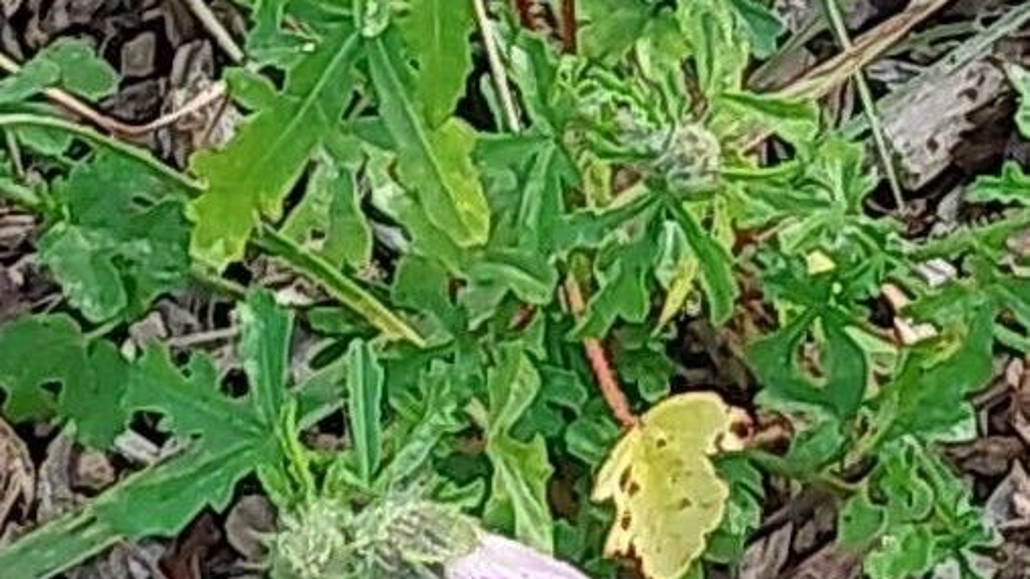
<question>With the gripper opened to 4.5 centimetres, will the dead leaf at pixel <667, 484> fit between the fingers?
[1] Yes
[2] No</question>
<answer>1</answer>
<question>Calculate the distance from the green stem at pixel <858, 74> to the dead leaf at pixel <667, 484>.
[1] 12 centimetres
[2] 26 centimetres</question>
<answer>1</answer>
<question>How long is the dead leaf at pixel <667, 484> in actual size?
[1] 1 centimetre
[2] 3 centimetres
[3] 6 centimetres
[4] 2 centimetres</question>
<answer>2</answer>
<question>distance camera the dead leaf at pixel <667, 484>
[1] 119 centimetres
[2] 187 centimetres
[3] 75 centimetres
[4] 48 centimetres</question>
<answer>3</answer>
